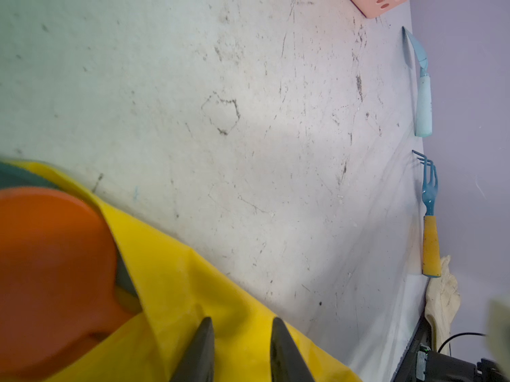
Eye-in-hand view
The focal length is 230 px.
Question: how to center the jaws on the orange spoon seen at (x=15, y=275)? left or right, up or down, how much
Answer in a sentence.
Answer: Move 5.9 centimeters left and 4.5 centimeters up to align with the orange spoon seen at (x=15, y=275).

